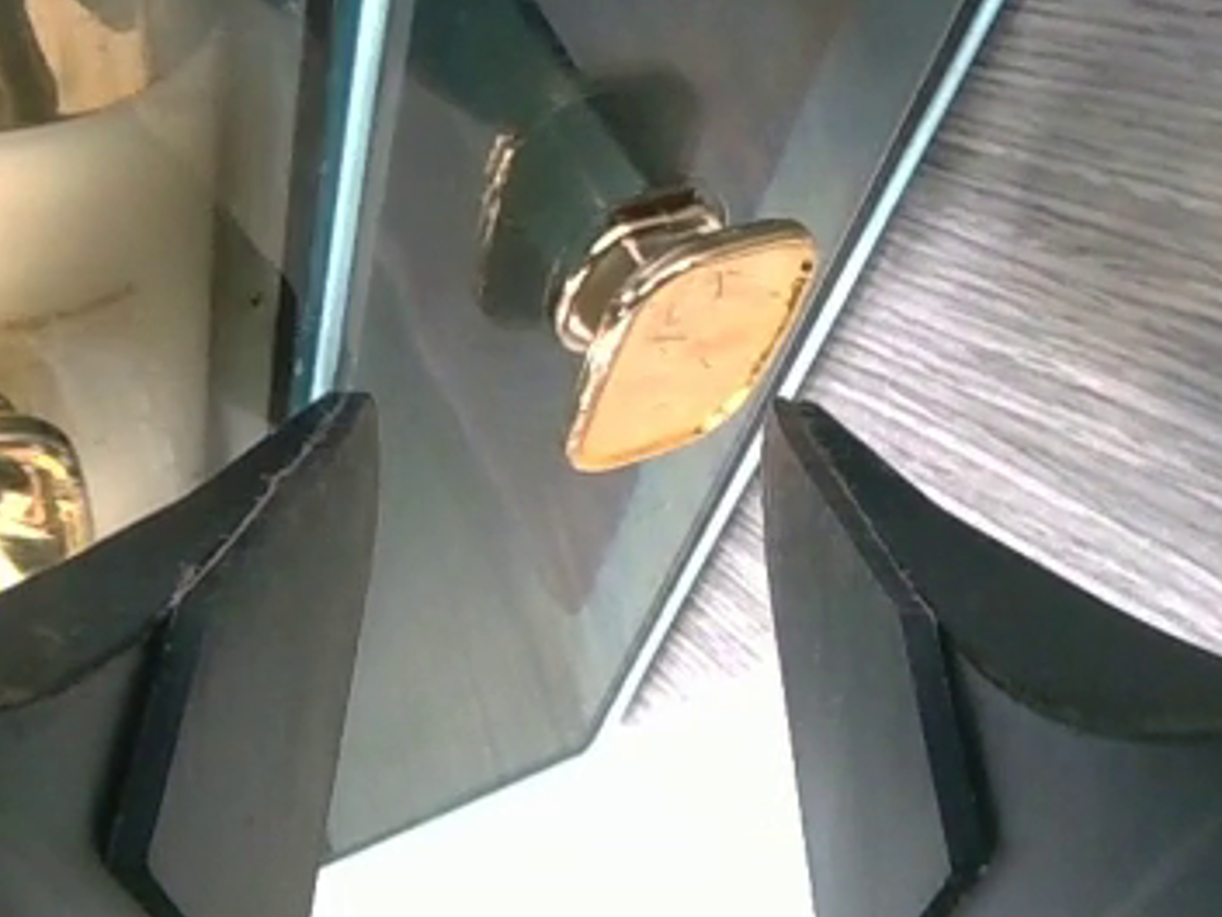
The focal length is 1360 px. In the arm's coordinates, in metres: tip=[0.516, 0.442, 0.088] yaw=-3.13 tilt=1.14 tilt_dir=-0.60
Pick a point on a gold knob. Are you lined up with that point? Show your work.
Gold knob: at (675, 310)
Going straight down, the gripper lands at: (595, 415)
Offset right in the image ≈ 0.007 m
Offset up in the image ≈ 0.014 m
Image right, in the arm's axes = (cos(yaw), sin(yaw)) = (cos(-3.13), sin(-3.13)) = (-1.000, -0.012)
Image up, in the arm's axes = (-sin(yaw), cos(yaw)) = (0.012, -1.000)
Move = offset right × image right + offset up × image up = 0.007 × (-1.000, -0.012) + 0.014 × (0.012, -1.000) = (-0.007, -0.014) m
Goal = tip + move = (0.516, 0.442) + (-0.007, -0.014) = (0.509, 0.428) m
Distance to move = √((-0.007)² + (-0.014)²) = 0.016 m
Lined up (within 0.02 m)? 0.016 < 0.02, so yes
